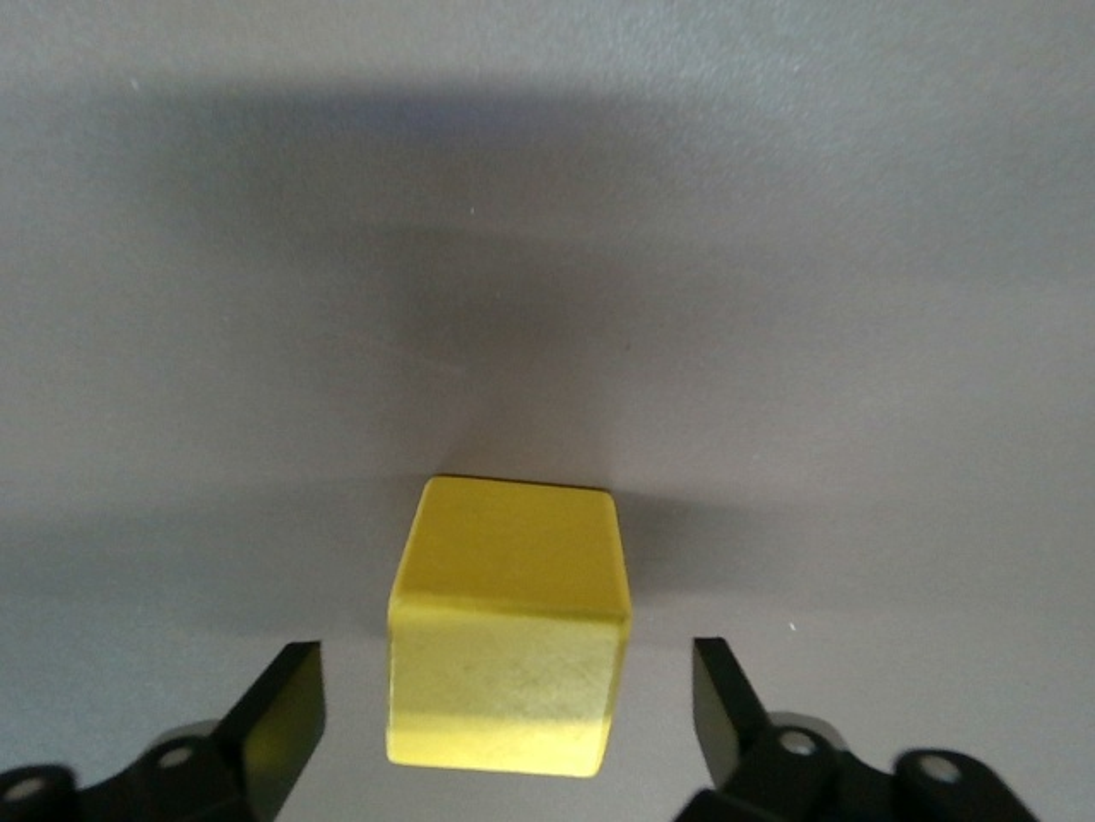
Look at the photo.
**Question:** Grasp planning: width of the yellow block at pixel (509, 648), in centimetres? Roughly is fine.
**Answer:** 5 centimetres

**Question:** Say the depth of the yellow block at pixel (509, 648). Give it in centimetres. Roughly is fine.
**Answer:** 14 centimetres

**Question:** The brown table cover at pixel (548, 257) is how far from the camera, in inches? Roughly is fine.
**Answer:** 6 inches

